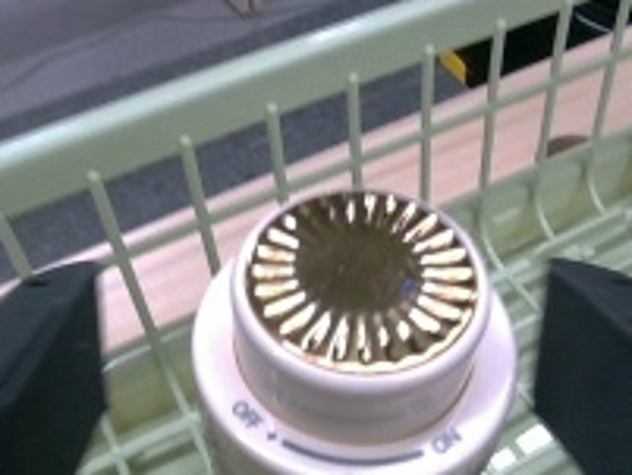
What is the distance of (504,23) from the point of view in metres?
0.245

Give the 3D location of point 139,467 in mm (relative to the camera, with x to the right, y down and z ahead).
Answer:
(-67, 87, 253)

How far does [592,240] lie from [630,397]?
0.251 metres

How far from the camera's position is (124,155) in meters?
0.203

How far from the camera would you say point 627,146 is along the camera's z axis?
330mm

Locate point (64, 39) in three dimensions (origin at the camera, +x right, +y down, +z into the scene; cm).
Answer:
(-60.2, -47.3, 159.9)

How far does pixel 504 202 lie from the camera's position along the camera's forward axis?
1.012 ft

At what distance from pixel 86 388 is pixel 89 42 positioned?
5.436 feet

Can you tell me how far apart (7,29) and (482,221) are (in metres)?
1.646

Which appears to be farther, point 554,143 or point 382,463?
point 554,143

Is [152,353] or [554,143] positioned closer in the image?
[152,353]

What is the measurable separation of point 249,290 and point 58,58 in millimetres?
1639

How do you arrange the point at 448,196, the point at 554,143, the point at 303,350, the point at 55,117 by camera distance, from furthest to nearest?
the point at 55,117
the point at 554,143
the point at 448,196
the point at 303,350

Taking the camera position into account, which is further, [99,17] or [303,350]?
[99,17]

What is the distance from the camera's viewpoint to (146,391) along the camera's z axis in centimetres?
25.9

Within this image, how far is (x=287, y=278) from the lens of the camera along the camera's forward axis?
3.24 inches

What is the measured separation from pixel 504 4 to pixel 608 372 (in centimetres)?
18.7

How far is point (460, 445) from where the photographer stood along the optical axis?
0.268ft

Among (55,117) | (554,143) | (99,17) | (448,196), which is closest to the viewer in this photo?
(448,196)

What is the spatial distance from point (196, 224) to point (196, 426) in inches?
3.18

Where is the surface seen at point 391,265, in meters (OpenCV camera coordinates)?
(0.009, 0.003, 0.083)

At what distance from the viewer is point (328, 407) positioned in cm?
7.7

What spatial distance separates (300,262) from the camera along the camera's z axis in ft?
0.268
